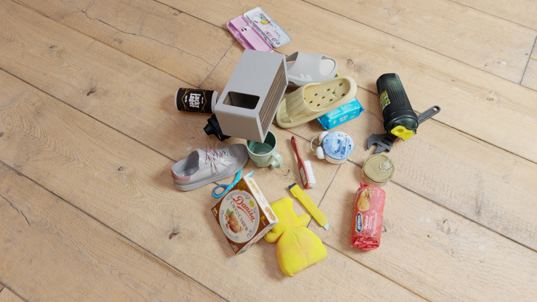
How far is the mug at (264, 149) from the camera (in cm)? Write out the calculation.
Endpoints: (268, 131), (279, 167)
Real span ≈ 10.6 cm
Span in the image = √((279 - 268)² + (167 - 131)²) = 38 px
Focal length ≈ 380 px
Depth = focal length × real span / span in the image = 380 × 10.6 / 38 = 106.0 cm
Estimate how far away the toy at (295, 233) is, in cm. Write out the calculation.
Endpoints: (273, 202), (307, 267)
Real span ≈ 18.9 cm
Span in the image = √((307 - 273)² + (267 - 202)²) = 73 px
Depth = focal length × real span / span in the image = 380 × 18.9 / 73 = 98.4 cm
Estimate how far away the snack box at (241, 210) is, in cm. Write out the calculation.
Endpoints: (228, 190), (259, 240)
Real span ≈ 15.0 cm
Span in the image = √((259 - 228)² + (240 - 190)²) = 59 px
Depth = focal length × real span / span in the image = 380 × 15.0 / 59 = 96.6 cm
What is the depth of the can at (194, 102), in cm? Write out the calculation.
Endpoints: (174, 97), (217, 101)
Real span ≈ 13.2 cm
Span in the image = √((217 - 174)² + (101 - 97)²) = 43 px
Depth = focal length × real span / span in the image = 380 × 13.2 / 43 = 116.7 cm
